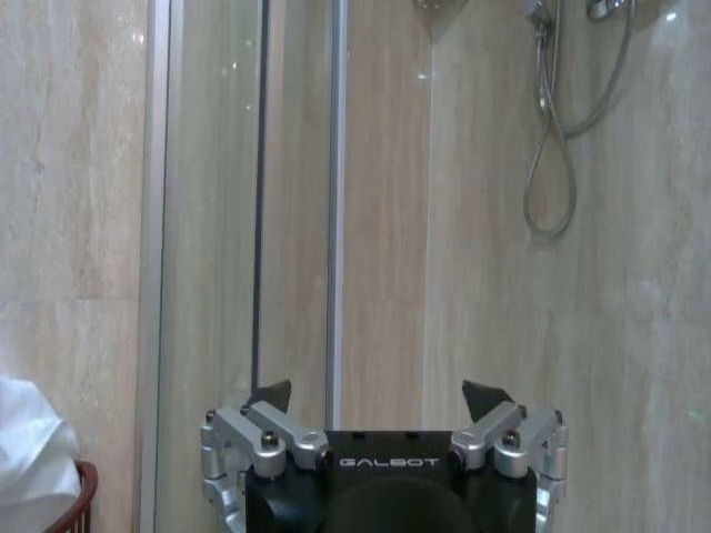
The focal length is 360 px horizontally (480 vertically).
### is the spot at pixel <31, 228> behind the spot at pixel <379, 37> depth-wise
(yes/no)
No.

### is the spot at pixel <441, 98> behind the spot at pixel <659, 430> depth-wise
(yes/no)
Yes.

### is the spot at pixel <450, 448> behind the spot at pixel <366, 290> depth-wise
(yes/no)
No.

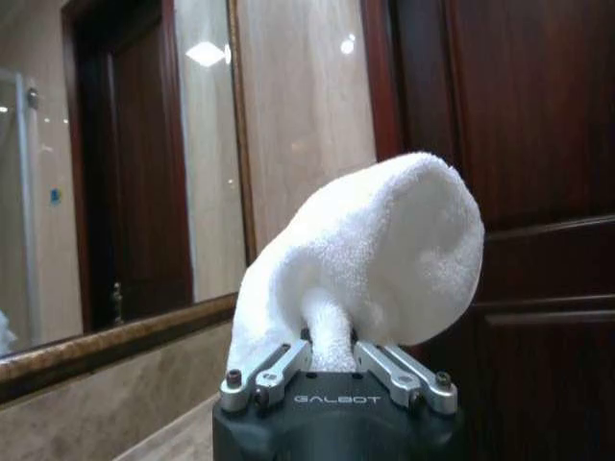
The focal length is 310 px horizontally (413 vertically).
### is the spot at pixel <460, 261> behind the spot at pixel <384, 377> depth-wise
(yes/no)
Yes.

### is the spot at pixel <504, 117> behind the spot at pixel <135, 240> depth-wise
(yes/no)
No.

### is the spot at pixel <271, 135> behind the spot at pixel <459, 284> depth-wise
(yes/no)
Yes.

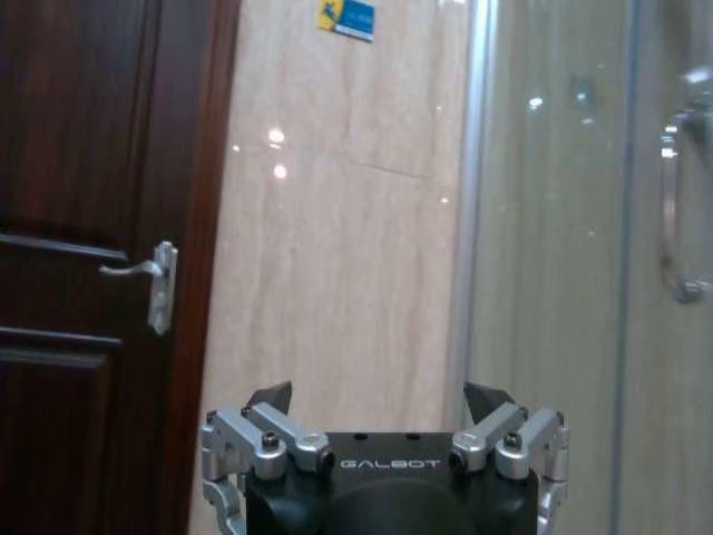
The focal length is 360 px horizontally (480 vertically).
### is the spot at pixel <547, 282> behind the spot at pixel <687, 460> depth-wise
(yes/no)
Yes.

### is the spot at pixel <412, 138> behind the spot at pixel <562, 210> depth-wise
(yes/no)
Yes.

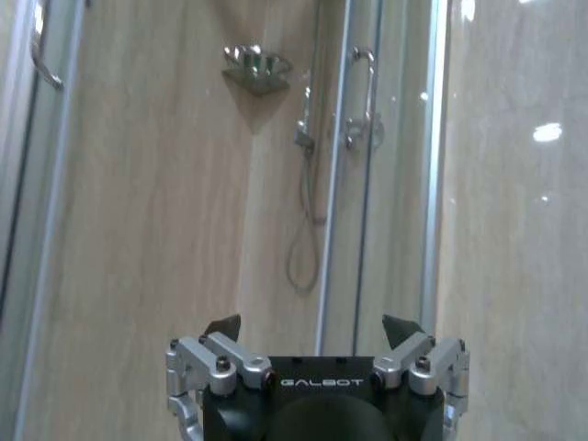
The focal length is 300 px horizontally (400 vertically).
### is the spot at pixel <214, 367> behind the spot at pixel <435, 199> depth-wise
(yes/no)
No.

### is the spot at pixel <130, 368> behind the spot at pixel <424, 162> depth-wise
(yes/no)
Yes.

